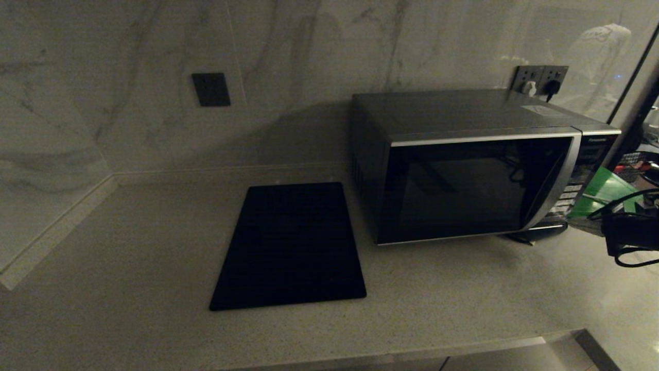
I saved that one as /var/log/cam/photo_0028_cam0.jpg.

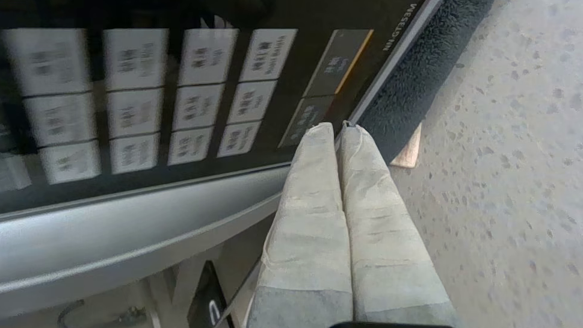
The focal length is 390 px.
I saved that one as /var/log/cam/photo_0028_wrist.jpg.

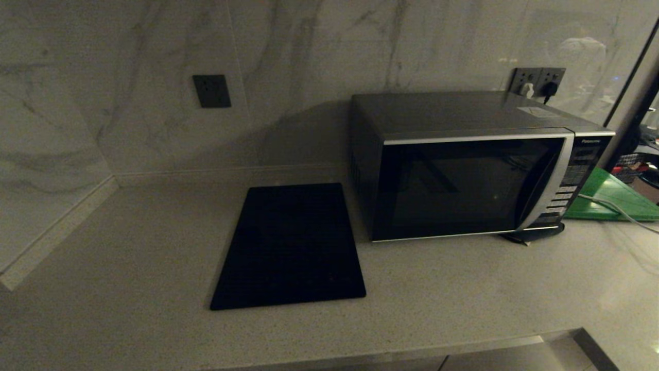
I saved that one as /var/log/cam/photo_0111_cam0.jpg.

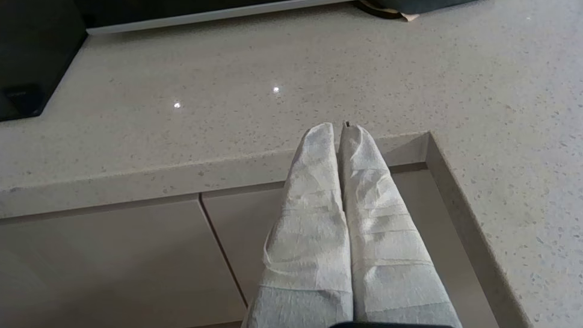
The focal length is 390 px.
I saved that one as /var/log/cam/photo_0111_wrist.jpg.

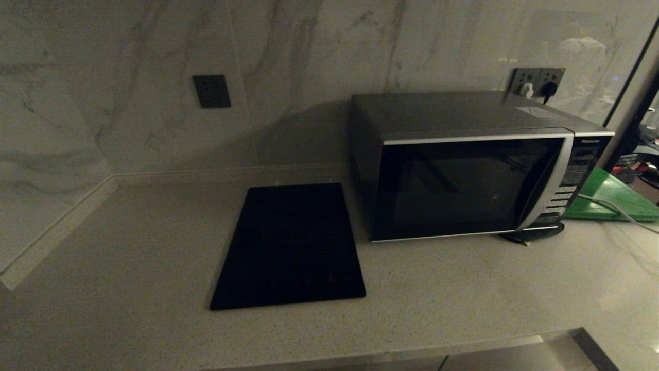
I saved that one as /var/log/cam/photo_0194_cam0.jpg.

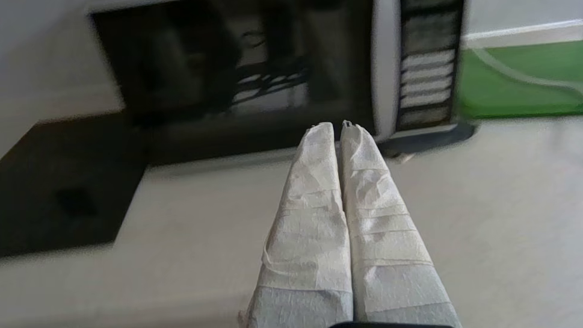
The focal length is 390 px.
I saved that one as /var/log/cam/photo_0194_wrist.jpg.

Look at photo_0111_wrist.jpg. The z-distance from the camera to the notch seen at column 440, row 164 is 12.3 in.
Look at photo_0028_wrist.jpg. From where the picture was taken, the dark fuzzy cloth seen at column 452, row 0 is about 5.6 in away.
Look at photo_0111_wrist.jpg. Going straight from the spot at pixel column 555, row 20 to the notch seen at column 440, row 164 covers 10.6 in.
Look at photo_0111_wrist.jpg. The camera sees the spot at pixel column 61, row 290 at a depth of 16.7 in.
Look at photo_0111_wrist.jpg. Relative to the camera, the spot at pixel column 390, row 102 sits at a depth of 14.4 in.
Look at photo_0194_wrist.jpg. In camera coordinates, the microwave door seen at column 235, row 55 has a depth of 20.3 in.
